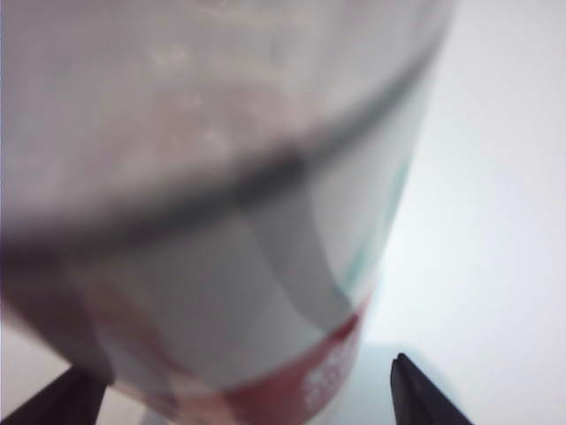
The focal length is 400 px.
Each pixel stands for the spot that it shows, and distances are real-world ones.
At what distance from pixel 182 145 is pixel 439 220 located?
132 millimetres

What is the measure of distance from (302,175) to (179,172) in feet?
0.20

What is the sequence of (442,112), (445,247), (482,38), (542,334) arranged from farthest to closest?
(482,38), (442,112), (445,247), (542,334)

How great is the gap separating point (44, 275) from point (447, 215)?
0.18 m

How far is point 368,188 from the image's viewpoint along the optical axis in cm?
18.6

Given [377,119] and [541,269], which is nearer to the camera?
[541,269]

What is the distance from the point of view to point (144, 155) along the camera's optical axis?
209mm

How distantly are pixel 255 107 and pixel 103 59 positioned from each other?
0.350ft

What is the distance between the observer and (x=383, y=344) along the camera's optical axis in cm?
14.7

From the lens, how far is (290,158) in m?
0.20

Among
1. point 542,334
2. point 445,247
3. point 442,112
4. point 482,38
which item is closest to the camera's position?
point 542,334

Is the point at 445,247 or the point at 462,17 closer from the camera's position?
the point at 445,247

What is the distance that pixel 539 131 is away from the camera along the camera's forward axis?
7.69 inches

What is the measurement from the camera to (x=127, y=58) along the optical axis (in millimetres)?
250

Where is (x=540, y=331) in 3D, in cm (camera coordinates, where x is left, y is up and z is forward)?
(-9.1, -4.4, 14.6)

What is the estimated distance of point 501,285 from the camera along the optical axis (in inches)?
6.13

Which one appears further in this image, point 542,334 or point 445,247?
point 445,247

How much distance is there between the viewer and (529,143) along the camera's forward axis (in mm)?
192

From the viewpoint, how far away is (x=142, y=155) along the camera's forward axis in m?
0.21

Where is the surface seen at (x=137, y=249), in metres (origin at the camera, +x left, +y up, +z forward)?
(0.068, -0.017, 0.182)

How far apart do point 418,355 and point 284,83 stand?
0.520 feet

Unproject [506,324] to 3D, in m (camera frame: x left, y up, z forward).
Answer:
(-0.080, -0.041, 0.148)

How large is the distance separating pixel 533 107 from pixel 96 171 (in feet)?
0.73
